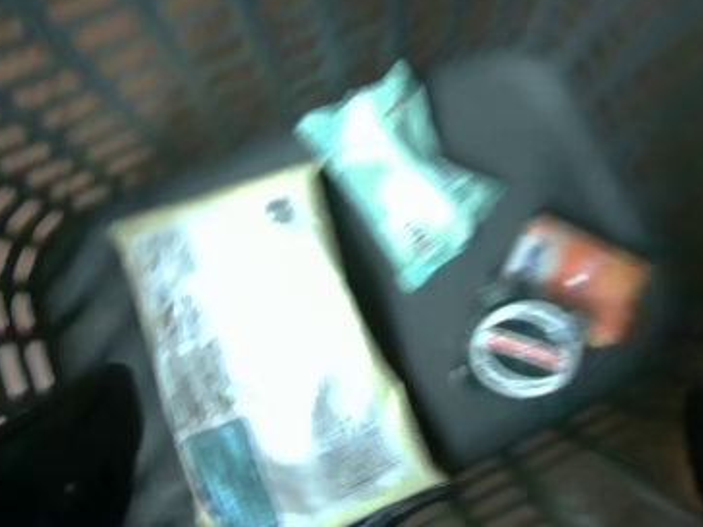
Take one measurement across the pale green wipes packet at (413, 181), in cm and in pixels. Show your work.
Actual size ≈ 11.7 cm
Edge pixels: (354, 92), (460, 251)
Size in the image = √((460 − 354)² + (251 − 92)²) = 191 px
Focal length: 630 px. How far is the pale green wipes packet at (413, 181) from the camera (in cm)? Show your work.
Depth = focal length × actual size / size in the image = 630 × 11.7 / 191 = 38.6 cm
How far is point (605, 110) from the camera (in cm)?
38.8
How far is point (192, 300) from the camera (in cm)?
34.3
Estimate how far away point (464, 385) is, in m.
0.373
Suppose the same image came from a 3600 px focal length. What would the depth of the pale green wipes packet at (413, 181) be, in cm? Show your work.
Depth = focal length × actual size / size in the image = 3600 × 11.7 / 191 = 220.5 cm
